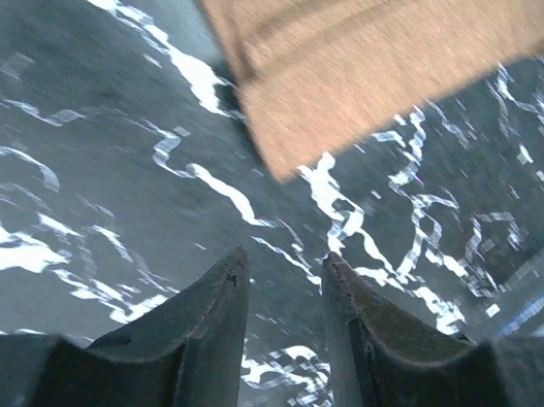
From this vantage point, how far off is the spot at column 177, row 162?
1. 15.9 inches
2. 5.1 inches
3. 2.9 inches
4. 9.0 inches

4

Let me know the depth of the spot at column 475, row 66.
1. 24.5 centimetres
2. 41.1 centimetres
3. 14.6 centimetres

1

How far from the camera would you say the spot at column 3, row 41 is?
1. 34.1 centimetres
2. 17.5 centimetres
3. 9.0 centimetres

2

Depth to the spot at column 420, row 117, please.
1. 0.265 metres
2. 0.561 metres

1

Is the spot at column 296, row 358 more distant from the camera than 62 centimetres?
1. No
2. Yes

1

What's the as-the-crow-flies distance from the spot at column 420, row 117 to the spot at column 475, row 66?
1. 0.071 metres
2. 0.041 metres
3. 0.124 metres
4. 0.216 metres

2

